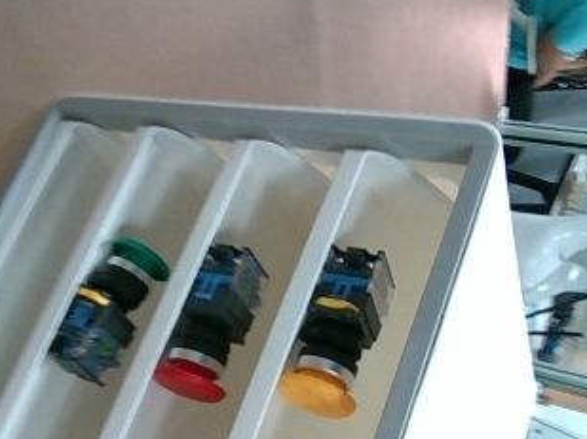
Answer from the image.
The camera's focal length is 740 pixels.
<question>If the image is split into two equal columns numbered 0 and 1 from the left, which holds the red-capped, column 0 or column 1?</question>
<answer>column 0</answer>
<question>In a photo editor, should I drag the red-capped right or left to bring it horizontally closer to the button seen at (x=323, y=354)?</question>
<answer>right</answer>
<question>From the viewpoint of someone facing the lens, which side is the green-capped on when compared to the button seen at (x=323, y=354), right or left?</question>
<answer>right</answer>
